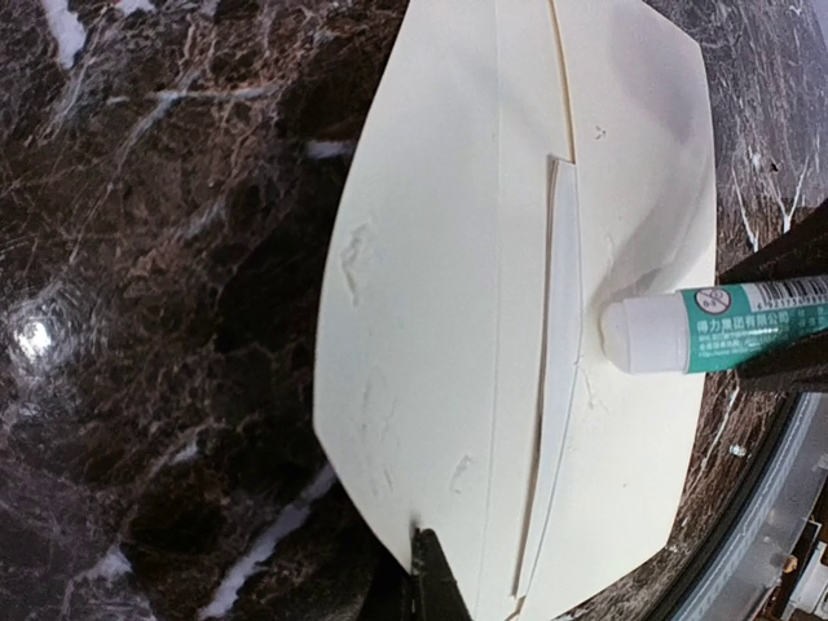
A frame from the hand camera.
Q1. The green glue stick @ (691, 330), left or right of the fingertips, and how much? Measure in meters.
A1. 0.07 to the right

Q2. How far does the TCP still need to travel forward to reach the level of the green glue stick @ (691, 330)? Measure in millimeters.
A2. 22

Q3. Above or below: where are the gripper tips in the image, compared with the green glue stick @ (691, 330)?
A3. below

